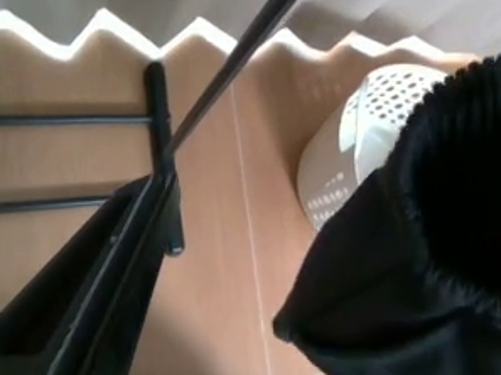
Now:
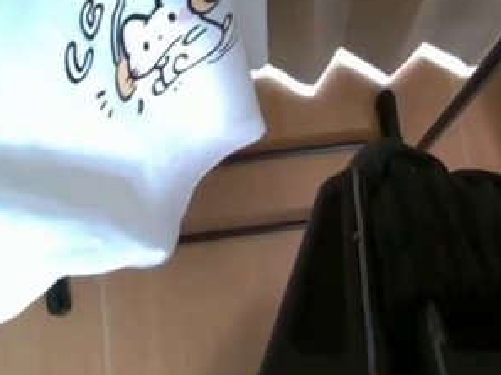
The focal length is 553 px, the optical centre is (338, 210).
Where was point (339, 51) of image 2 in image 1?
[101, 12]
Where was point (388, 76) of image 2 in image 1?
[159, 49]
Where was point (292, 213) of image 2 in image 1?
[35, 192]
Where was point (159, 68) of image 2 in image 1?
out of view
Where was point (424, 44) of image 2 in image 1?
[199, 20]
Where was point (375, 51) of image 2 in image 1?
[143, 19]
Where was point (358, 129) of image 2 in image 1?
[121, 102]
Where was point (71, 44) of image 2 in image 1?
out of view
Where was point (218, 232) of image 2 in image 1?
out of view
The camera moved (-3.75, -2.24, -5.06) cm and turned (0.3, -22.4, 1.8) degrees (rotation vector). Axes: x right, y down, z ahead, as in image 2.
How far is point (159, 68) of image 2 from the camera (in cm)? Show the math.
Same point in image 1: out of view, so can't triangulate
Depth by eye ≈ 54.6 cm
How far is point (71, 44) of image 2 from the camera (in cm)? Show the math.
Same point in image 1: out of view, so can't triangulate
Depth by eye ≈ 38.4 cm
